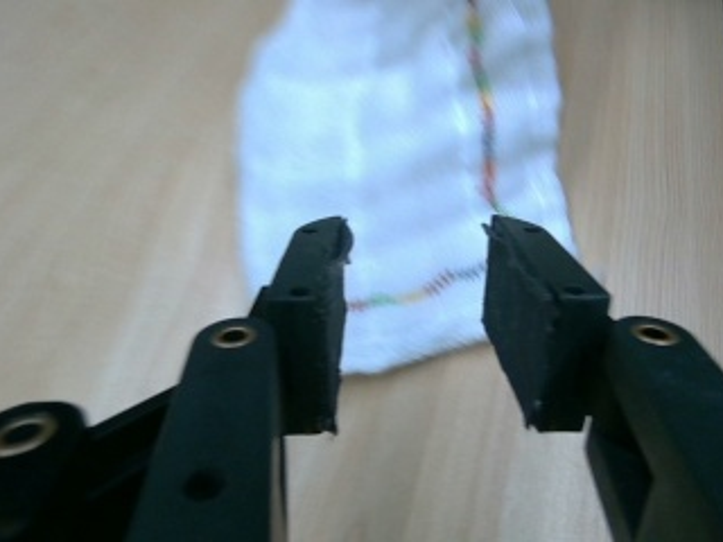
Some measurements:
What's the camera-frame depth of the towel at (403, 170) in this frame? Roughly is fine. The depth is 10 inches.
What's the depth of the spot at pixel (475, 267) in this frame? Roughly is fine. The depth is 8 inches.
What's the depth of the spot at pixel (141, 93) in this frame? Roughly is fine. The depth is 12 inches.
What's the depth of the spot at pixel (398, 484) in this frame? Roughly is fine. The depth is 7 inches.
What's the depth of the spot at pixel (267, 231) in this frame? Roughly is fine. The depth is 9 inches.
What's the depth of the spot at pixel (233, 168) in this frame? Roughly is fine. The depth is 10 inches.
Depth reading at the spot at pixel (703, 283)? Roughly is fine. Its depth is about 8 inches.
